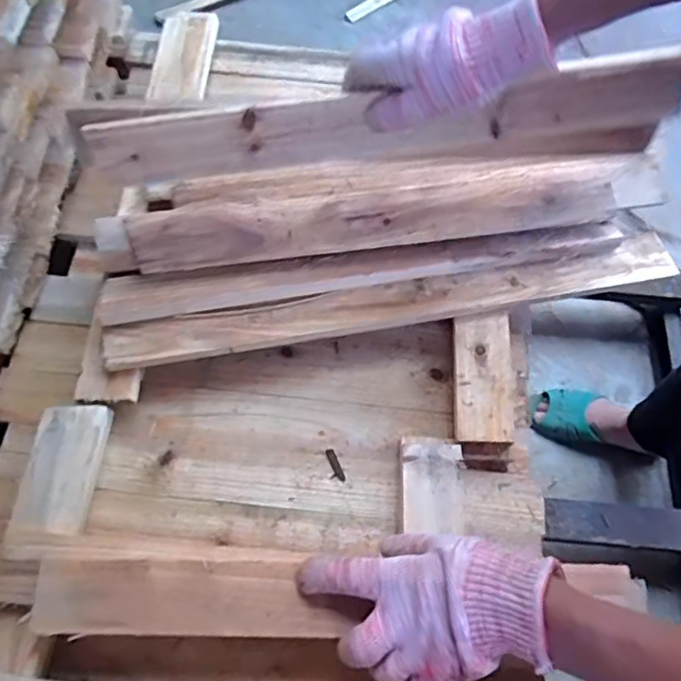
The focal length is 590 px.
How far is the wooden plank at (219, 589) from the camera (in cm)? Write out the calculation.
Edges: (32, 606), (368, 604)
True size: about 25.3 cm
Size in the image = sqrt((368 - 32)^2 + (606 - 604)^2) = 336 px
Depth = focal length * true size / size in the image = 590 * 25.3 / 336 = 44.4 cm
